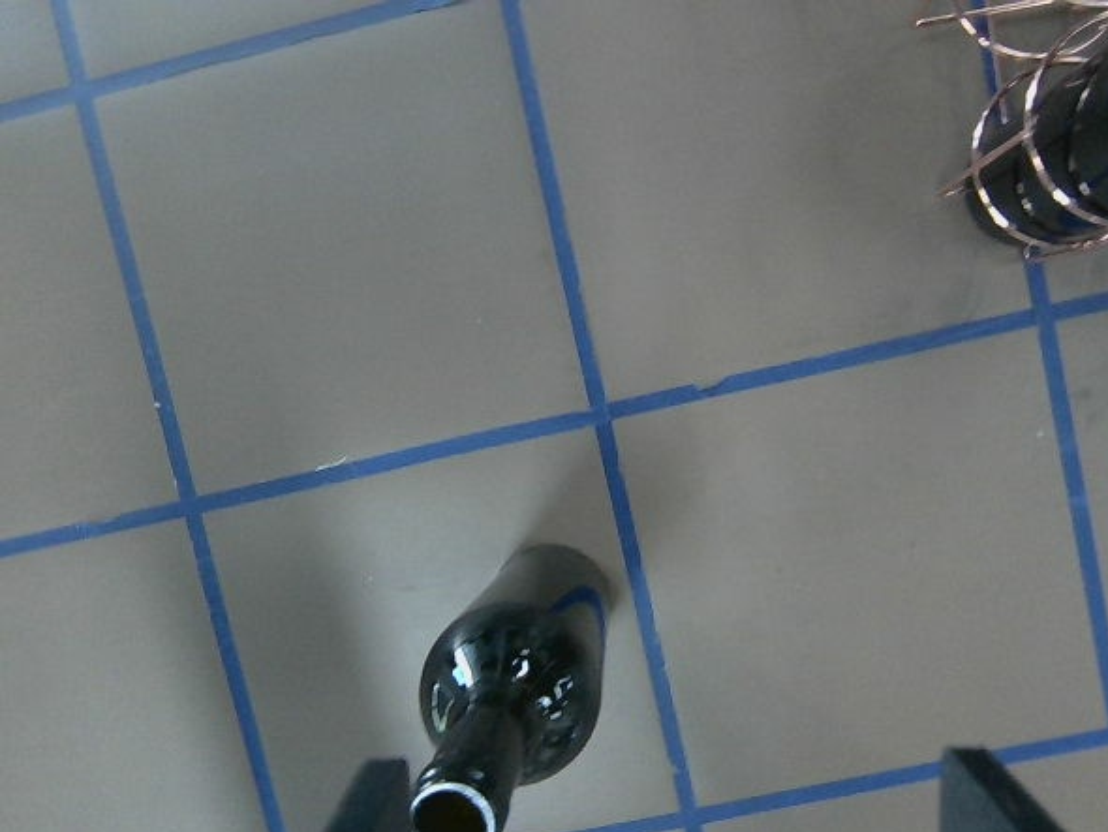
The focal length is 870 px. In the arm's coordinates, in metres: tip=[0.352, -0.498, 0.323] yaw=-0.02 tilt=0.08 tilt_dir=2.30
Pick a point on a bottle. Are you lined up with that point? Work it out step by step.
Bottle: pixel (511, 675)
Spot straight below the gripper: (662, 535)
Offset right in the picture ~ -0.057 m
Offset up in the picture ~ -0.029 m
Picture right, in the arm's axes = (cos(yaw), sin(yaw)) = (cos(-0.02), sin(-0.02)) = (1.000, -0.020)
Picture up, in the arm's axes = (-sin(yaw), cos(yaw)) = (0.020, 1.000)
Move = offset right * picture right + offset up * picture up = -0.057 * (1.000, -0.020) + (-0.029) * (0.020, 1.000) = (-0.058, -0.028) m
Goal = tip + move = (0.352, -0.498) + (-0.058, -0.028) = (0.294, -0.526) m
Distance to move = sqrt((-0.058)**2 + (-0.028)**2) = 0.064 m
Lined up (within 0.02 m)? 0.064 >= 0.02, so no
